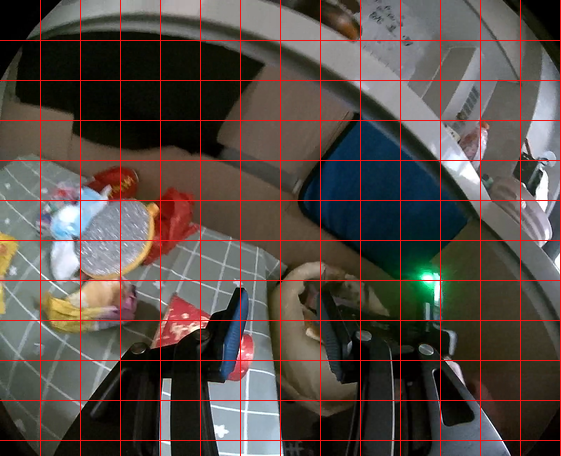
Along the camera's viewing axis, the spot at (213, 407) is 144mm out.
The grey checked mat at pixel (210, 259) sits 293mm from the camera.
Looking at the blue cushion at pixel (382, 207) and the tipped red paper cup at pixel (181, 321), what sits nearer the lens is the tipped red paper cup.
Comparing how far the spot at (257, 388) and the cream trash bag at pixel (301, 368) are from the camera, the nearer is the spot at (257, 388).
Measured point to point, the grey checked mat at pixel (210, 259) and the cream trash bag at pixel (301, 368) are 190mm apart.
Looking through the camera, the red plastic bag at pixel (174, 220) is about 218mm away.
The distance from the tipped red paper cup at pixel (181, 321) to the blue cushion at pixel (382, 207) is 328mm.
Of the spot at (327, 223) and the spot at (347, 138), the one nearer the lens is the spot at (347, 138).
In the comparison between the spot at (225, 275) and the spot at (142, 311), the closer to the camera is the spot at (142, 311).
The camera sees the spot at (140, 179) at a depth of 284mm.
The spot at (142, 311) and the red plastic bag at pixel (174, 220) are 105mm apart.
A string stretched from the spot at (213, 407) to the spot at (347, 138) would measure 351mm.
